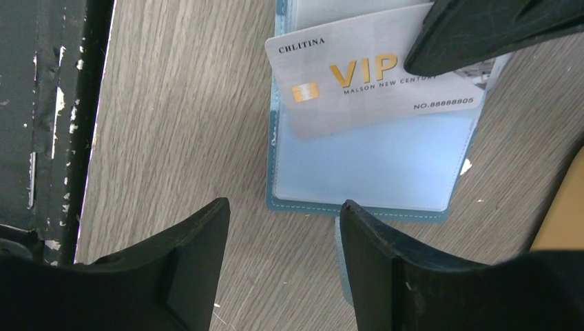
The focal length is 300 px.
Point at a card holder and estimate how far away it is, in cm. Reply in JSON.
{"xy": [372, 165], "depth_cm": 15.1}
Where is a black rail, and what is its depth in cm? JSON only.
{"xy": [41, 124], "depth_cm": 15.1}
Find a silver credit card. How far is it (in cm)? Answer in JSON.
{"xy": [344, 83], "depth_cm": 13.0}
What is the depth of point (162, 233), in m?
0.098
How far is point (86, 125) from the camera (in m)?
0.153
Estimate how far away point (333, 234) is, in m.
0.183
